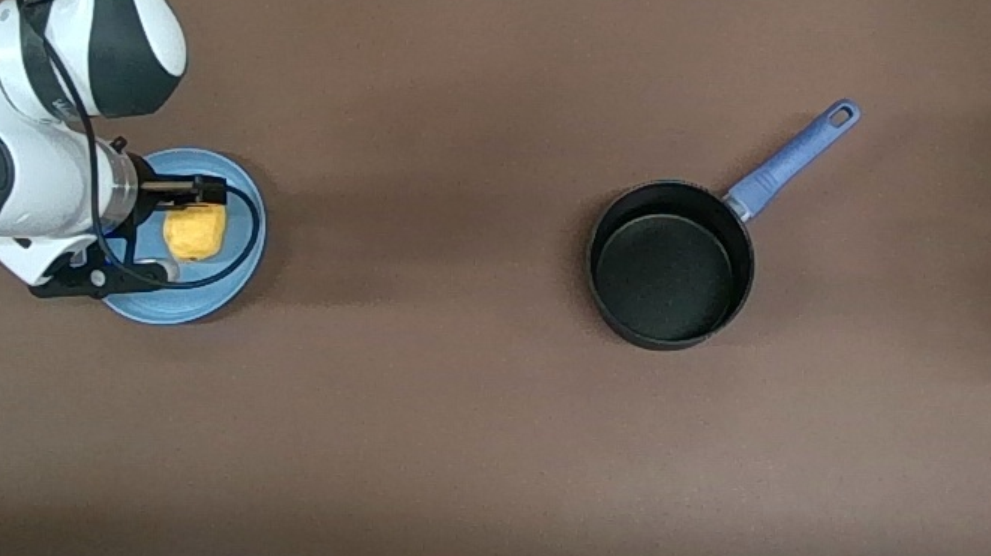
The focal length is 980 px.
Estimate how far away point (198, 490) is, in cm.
100.1
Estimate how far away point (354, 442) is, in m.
1.016
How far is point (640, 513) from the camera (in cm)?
99.7
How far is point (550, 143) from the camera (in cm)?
112.4
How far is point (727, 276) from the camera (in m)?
1.066
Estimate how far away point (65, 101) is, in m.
0.705
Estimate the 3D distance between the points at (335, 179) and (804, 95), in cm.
55.1
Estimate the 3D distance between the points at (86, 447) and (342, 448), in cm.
26.7
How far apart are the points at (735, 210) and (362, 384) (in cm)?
43.5
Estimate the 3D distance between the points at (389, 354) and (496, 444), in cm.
15.0
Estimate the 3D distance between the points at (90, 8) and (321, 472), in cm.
53.5
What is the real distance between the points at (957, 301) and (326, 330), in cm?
68.4
